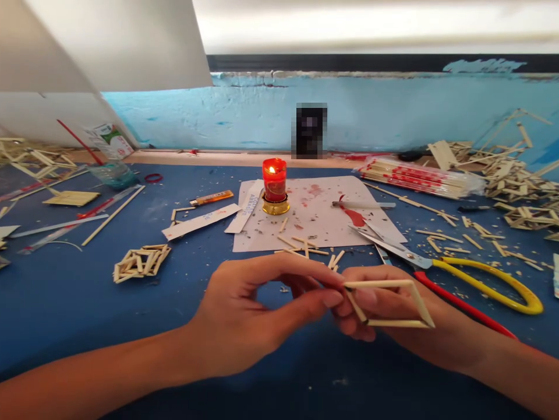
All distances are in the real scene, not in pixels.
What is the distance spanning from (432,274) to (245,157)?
529 mm

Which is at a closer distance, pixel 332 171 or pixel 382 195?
pixel 382 195

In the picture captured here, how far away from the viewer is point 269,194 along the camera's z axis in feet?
1.003

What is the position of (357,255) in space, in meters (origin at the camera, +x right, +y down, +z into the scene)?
(0.119, 0.092, 0.275)

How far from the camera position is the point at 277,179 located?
27.3cm

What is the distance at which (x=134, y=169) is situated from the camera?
1.542 ft

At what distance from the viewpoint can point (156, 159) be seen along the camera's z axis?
0.516m

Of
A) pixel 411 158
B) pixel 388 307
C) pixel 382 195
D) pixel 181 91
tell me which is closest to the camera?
pixel 388 307

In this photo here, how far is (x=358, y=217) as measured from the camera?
33.4cm

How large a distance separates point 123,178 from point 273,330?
1.573ft

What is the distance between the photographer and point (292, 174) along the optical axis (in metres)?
0.457

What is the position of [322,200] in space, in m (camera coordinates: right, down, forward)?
(0.089, -0.026, 0.372)

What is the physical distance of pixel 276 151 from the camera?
0.574m

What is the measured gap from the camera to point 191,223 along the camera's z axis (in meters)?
0.320

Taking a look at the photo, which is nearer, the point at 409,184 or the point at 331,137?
the point at 409,184

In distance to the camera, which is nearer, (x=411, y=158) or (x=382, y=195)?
(x=382, y=195)

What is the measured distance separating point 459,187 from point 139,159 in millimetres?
798

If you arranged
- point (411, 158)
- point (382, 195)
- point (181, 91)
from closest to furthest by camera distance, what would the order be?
point (382, 195), point (181, 91), point (411, 158)

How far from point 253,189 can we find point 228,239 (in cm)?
15.5

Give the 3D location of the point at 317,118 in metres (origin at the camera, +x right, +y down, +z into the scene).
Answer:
(0.100, -0.321, 0.478)

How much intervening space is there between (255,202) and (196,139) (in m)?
0.392

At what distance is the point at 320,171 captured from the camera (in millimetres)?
464

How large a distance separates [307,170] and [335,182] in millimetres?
93
